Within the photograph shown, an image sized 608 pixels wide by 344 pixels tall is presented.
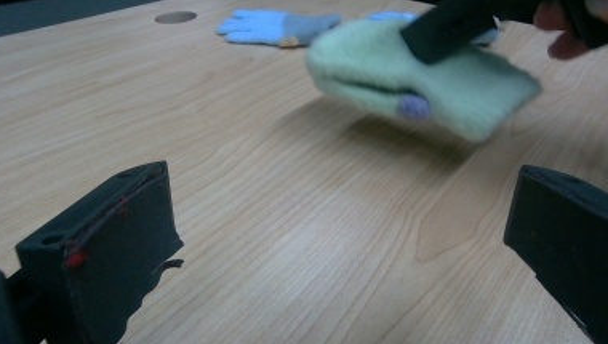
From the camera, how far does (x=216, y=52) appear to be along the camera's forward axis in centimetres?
33.3

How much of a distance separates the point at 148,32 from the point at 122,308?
0.379m

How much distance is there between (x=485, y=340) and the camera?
124mm

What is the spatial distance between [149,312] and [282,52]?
0.262 meters

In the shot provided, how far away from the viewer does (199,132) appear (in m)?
0.227

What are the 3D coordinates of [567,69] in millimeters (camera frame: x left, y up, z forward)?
(-231, 90, 299)

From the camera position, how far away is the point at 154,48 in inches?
13.47

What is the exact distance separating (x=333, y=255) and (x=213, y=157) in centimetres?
9.7

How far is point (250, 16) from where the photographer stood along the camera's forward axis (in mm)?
381

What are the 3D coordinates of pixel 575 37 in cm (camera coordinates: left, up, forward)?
(-12.1, 6.0, 15.1)

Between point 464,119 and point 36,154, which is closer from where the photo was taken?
point 464,119

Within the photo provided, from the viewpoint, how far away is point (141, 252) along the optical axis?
0.257 feet

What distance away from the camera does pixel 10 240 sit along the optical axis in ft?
0.527

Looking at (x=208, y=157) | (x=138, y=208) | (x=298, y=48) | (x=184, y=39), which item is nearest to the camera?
(x=138, y=208)

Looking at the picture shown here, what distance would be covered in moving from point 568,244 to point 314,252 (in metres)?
0.100

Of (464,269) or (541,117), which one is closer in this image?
(464,269)

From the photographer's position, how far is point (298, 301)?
13.6 centimetres

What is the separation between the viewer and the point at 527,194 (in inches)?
3.14

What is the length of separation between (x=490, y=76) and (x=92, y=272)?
0.184 meters

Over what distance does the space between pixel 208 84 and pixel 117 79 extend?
81 mm

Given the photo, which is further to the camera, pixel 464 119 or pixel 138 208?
pixel 464 119

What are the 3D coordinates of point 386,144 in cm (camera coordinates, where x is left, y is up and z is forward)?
(-5.1, 1.7, 21.4)

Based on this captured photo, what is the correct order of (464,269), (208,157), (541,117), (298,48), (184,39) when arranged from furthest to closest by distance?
(184,39)
(298,48)
(541,117)
(208,157)
(464,269)
